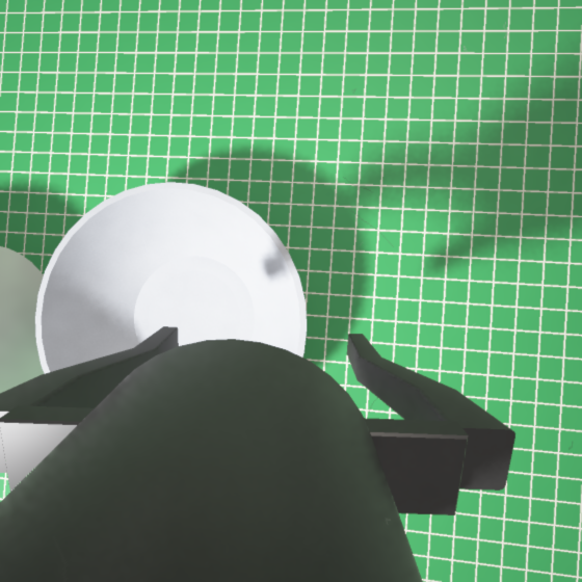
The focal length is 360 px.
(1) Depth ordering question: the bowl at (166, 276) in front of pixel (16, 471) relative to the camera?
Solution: no
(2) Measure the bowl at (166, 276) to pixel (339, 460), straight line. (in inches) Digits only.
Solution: 7.2
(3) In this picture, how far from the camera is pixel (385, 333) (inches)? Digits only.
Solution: 7.8
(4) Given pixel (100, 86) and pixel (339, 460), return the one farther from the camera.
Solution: pixel (100, 86)
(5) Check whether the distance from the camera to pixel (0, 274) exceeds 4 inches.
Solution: yes
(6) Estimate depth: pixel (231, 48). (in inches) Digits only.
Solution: 8.3
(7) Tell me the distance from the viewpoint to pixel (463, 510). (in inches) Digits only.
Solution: 7.6
